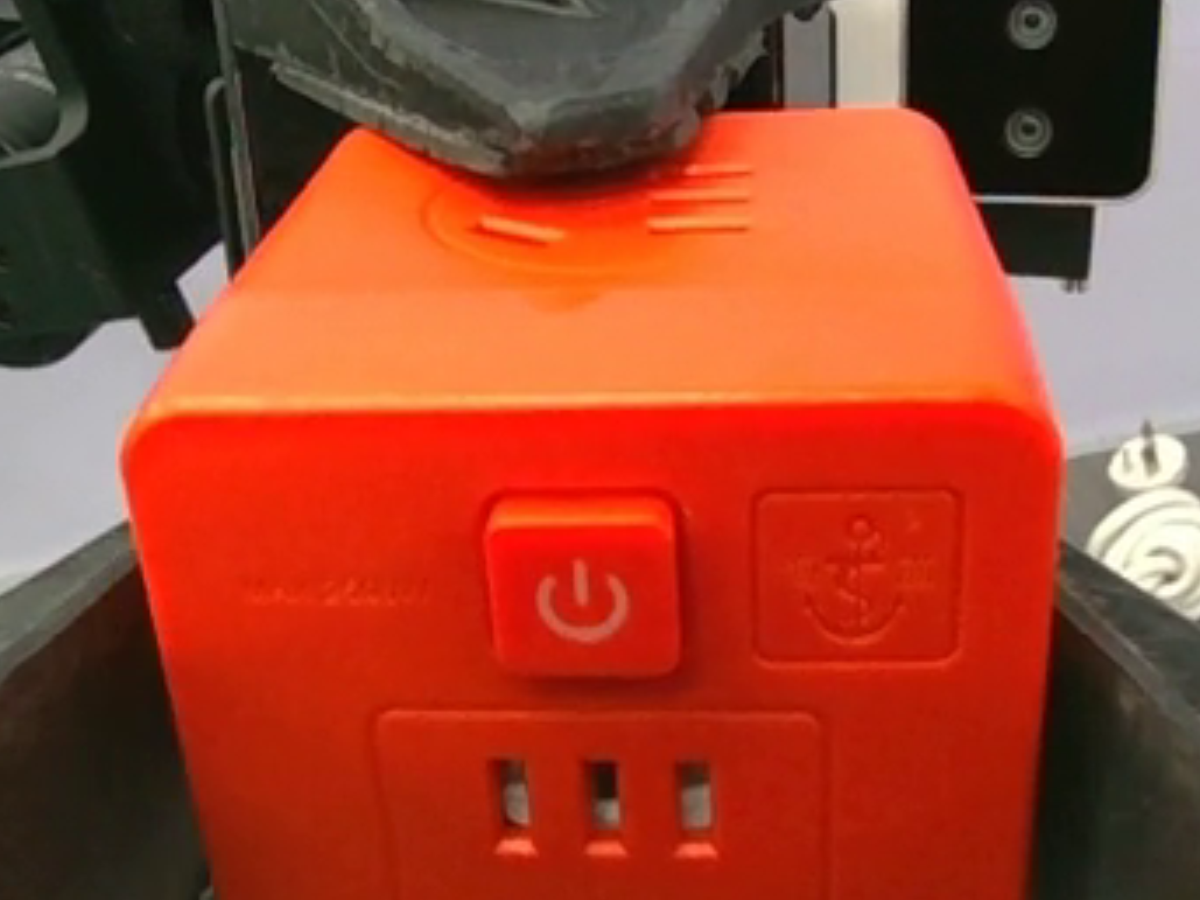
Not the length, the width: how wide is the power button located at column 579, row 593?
1.2 cm.
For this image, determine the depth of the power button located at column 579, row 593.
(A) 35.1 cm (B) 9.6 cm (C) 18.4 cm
(B)
